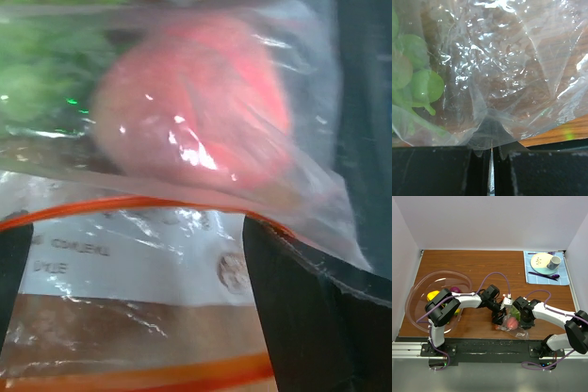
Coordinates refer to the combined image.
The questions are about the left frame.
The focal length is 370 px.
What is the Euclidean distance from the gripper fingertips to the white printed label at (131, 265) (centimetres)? 2.5
